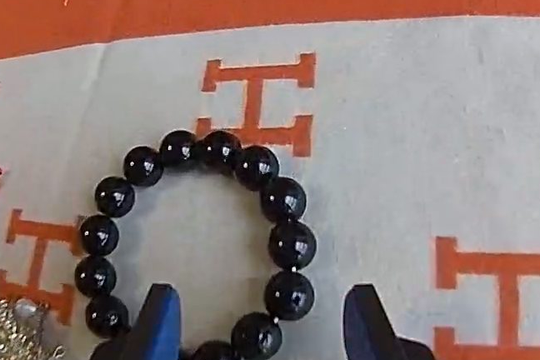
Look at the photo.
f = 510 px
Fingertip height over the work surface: 0.027 meters
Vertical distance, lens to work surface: 0.154 meters
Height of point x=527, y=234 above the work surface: 0.000 meters
